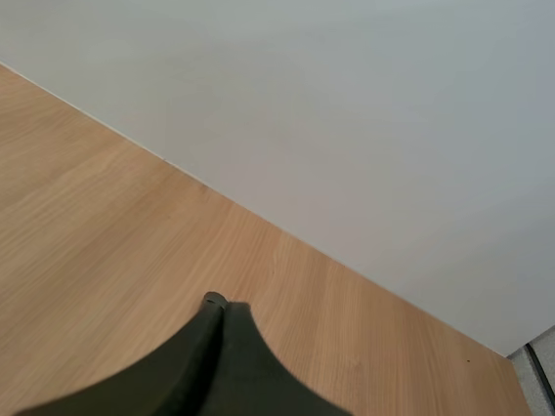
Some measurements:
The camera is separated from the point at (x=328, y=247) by 0.56 meters.
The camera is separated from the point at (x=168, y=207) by 0.48 meters.
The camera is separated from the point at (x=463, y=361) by 0.53 meters.
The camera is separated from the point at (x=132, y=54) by 0.48 meters.
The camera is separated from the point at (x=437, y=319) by 0.58 meters.
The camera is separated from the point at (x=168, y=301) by 0.38 meters.
